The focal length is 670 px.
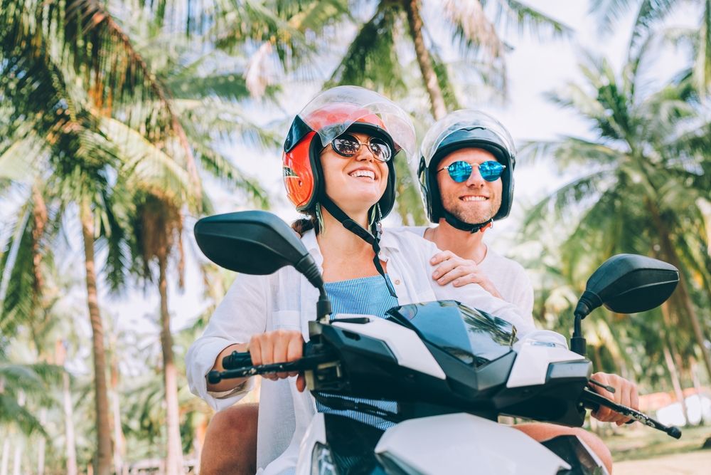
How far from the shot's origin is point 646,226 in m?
20.5

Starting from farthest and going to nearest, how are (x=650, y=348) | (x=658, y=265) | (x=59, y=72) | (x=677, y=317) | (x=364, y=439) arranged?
(x=650, y=348), (x=677, y=317), (x=59, y=72), (x=658, y=265), (x=364, y=439)

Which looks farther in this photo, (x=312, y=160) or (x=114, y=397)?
(x=114, y=397)

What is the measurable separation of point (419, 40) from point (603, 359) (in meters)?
27.5

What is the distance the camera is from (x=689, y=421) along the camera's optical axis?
35.8 meters

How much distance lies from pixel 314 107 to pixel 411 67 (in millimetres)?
17427

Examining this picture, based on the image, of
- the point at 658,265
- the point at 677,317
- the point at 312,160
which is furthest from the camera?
the point at 677,317

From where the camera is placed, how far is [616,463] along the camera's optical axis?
56.6 ft

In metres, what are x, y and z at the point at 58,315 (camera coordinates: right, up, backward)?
(-17.73, -4.63, -39.78)

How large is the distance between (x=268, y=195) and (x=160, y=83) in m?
5.55

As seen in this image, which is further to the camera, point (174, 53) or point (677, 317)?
point (677, 317)

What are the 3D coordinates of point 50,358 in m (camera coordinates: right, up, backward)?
(-19.58, -7.77, -42.81)

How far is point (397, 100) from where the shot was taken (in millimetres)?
17031

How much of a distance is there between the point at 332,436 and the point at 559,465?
478mm

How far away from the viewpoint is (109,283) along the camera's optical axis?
1753 cm

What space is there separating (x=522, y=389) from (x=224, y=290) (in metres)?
17.3

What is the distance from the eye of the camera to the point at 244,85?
16.6 m

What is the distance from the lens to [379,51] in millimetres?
13602

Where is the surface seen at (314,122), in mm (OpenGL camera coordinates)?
(-153, 428, -2488)

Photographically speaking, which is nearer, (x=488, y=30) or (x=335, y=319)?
(x=335, y=319)

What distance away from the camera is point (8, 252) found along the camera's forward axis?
15.5 meters

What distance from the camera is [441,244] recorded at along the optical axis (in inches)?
163

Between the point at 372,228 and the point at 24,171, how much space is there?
13.3m
